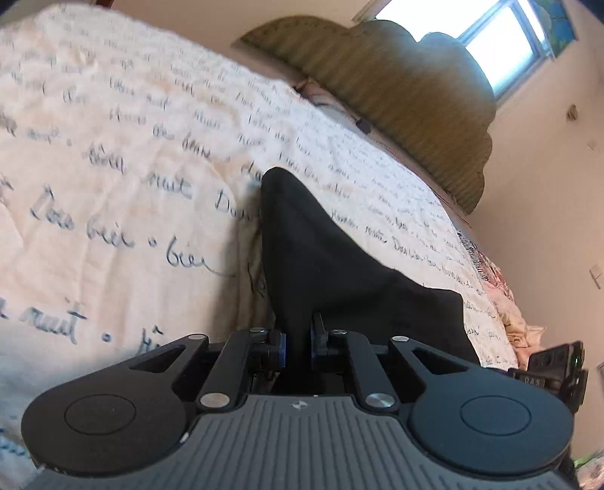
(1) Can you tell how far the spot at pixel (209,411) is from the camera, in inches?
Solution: About 2.2 in from the camera.
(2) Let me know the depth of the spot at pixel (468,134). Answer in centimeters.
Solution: That's 155.9 cm.
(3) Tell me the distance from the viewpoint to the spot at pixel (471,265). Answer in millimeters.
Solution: It's 662 mm away.
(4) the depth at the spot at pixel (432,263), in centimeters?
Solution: Close to 45.6 cm.
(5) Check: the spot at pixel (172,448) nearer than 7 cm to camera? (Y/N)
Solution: Y
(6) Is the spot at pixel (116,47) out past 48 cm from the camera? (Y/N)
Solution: N
